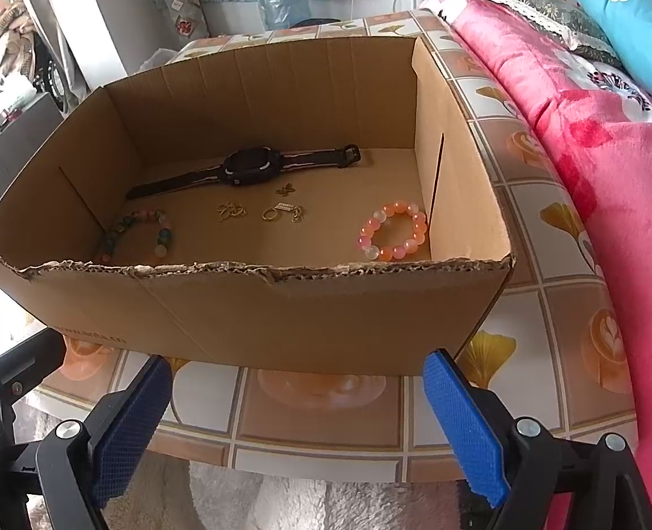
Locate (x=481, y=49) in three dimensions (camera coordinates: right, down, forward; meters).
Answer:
(0.250, -0.332, 0.431)

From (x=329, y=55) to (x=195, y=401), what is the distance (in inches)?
10.61

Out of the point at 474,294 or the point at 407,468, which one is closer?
the point at 474,294

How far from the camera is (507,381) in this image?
0.581 ft

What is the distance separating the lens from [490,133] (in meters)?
0.299

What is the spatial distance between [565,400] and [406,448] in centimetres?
9.9

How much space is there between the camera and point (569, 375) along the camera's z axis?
0.166m

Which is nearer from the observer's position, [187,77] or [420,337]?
[420,337]

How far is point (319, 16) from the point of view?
159.5 centimetres

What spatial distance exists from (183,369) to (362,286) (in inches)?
5.99

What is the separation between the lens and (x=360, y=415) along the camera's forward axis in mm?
181

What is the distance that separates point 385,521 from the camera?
17.8cm

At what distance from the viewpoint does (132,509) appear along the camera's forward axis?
213mm

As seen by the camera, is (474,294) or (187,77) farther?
(187,77)

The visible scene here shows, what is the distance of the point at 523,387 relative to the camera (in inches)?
6.77

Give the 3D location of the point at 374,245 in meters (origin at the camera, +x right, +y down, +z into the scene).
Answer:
(0.034, -0.013, 0.238)

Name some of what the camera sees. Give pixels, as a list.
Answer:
- pink bracelet [394, 231]

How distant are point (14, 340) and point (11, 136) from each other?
1334 mm
